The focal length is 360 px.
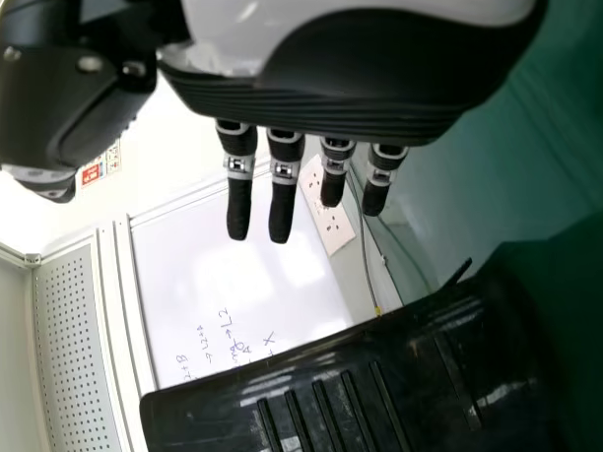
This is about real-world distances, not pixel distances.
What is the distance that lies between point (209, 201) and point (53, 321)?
55.9 cm

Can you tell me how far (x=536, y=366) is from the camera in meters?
0.19

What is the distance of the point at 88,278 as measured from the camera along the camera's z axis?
2.858 feet

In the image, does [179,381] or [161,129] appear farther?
[161,129]

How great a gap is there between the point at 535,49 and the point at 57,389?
1.08 m

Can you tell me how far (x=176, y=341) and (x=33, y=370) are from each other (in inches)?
17.76

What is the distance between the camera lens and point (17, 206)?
99.7 cm

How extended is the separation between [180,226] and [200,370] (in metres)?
0.37

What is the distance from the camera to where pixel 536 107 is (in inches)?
5.52

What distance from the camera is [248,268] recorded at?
2.785 feet

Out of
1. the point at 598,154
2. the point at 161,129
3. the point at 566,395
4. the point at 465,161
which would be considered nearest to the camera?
the point at 598,154

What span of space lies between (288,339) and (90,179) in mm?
793

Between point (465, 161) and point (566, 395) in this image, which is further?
point (465, 161)

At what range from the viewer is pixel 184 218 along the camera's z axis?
36.52 inches

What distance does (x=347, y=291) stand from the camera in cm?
78.4

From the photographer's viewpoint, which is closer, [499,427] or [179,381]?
[499,427]

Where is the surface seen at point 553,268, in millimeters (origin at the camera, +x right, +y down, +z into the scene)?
(138, 25, 168)

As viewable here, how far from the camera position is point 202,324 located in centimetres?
80.4

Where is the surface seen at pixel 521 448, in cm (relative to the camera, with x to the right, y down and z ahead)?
(13.7, 14.3, 17.4)

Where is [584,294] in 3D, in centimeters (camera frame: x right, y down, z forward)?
(14.2, 3.7, 14.4)

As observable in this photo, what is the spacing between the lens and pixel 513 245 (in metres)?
0.21

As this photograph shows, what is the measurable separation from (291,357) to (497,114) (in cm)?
19.6

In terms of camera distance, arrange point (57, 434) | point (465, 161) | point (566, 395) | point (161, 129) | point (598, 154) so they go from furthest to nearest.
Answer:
point (161, 129)
point (57, 434)
point (465, 161)
point (566, 395)
point (598, 154)
